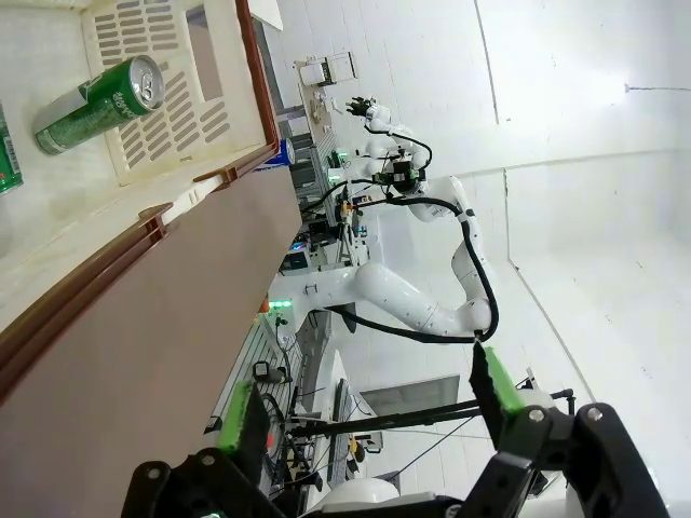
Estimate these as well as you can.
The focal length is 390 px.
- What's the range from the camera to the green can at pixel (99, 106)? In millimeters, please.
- 254 millimeters
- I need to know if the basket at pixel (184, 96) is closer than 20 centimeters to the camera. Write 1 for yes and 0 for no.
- 0
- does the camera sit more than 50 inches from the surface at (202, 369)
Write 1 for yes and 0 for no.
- 0
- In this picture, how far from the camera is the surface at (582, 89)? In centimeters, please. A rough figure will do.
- 366 centimeters
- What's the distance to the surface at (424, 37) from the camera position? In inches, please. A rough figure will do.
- 148 inches
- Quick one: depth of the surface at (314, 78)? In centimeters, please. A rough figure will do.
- 251 centimeters
